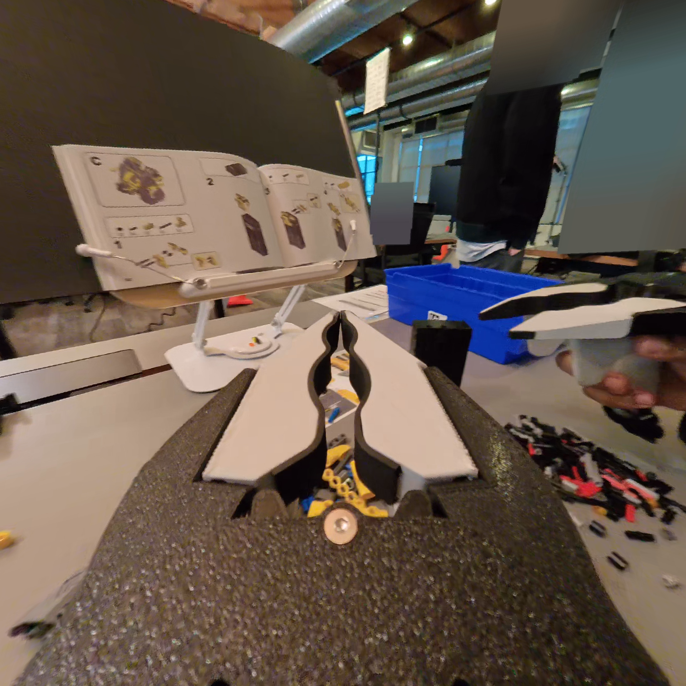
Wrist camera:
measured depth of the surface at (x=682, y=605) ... 16.9 cm
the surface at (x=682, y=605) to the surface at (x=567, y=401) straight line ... 22.0 cm
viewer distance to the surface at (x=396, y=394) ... 8.6 cm
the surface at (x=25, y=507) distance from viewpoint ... 21.8 cm
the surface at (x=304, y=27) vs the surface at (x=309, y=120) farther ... the surface at (x=304, y=27)
